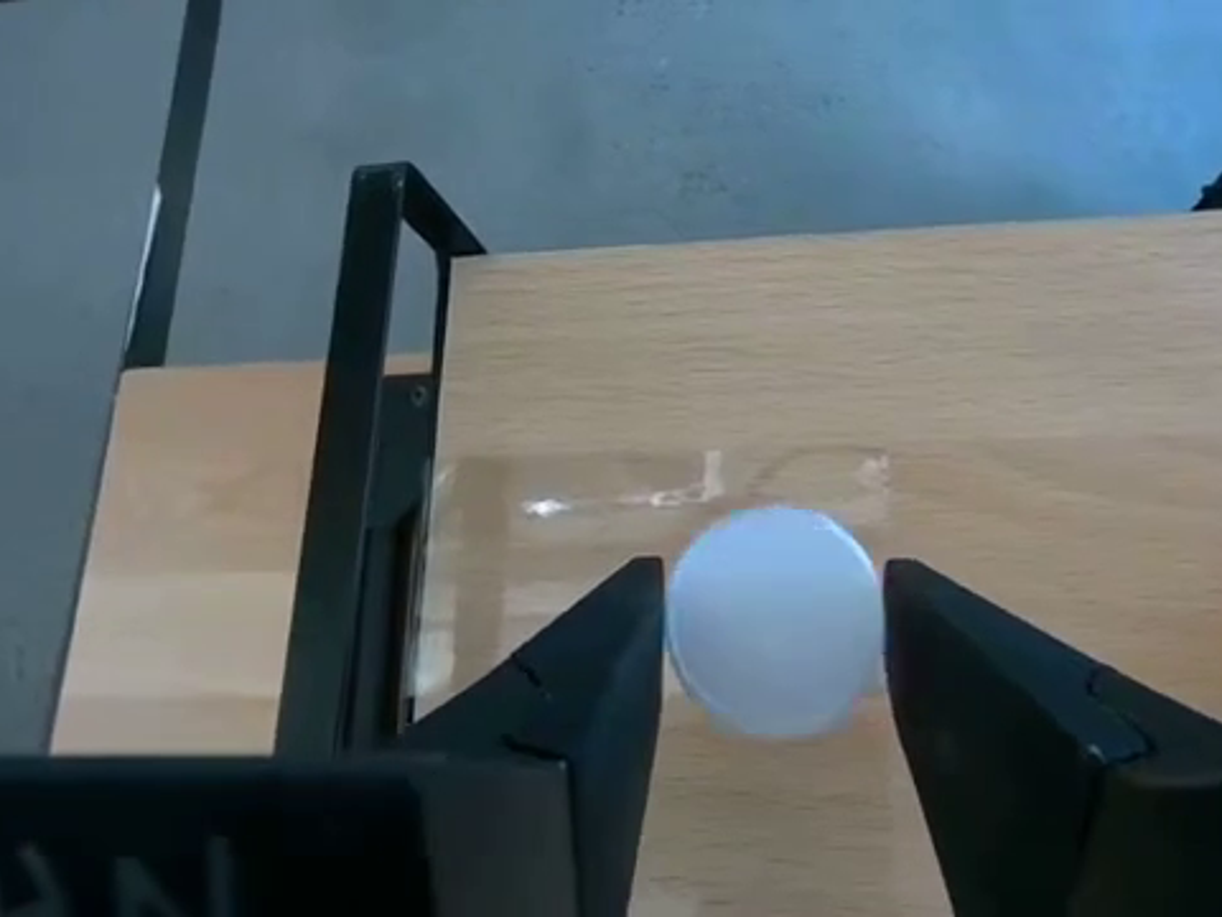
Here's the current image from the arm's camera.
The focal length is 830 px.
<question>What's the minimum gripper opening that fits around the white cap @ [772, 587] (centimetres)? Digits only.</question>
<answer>2.6</answer>
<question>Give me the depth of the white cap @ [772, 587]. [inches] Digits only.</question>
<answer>3.9</answer>
